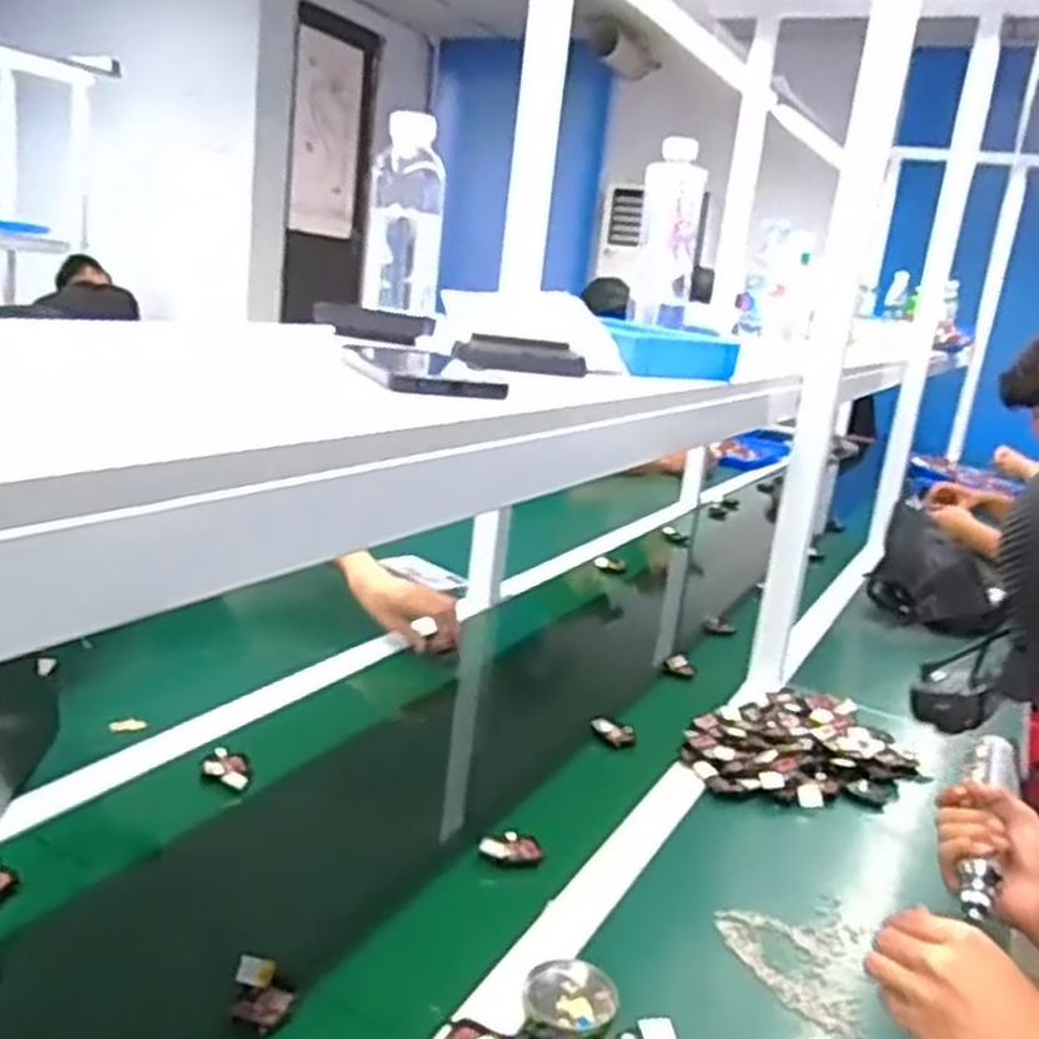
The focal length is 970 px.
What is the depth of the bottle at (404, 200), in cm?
95.4
